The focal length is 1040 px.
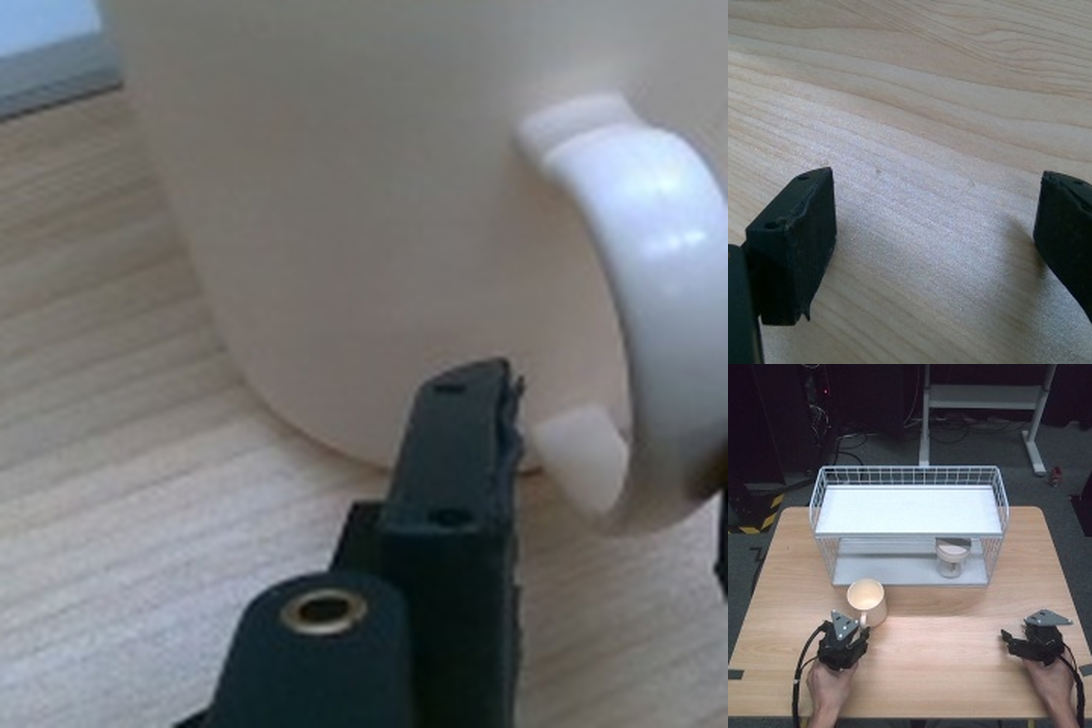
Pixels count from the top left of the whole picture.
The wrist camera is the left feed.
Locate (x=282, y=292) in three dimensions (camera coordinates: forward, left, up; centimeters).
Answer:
(12.8, 0.9, 0.9)

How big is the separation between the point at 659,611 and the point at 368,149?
0.08 metres

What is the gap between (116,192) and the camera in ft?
0.67

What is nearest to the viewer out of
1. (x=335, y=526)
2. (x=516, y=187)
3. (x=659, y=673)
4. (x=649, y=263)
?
(x=649, y=263)

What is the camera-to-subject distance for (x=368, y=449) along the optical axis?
0.16m

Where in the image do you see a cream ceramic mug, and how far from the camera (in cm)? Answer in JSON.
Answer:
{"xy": [416, 120], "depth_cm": 10.6}

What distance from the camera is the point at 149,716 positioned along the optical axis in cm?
14.7

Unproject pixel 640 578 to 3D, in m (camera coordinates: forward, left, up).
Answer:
(0.147, -0.041, -0.031)

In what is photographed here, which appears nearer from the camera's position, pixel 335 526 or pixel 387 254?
pixel 387 254

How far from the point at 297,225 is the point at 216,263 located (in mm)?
25

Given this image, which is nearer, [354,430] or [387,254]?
[387,254]

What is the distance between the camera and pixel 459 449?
8.6cm

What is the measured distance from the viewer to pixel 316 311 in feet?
0.40

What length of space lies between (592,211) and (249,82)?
0.147 feet

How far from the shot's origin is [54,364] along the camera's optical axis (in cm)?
18.3

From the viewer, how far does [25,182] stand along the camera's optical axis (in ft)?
0.68

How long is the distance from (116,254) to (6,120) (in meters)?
0.04

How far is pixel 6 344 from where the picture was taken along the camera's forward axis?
7.33 inches
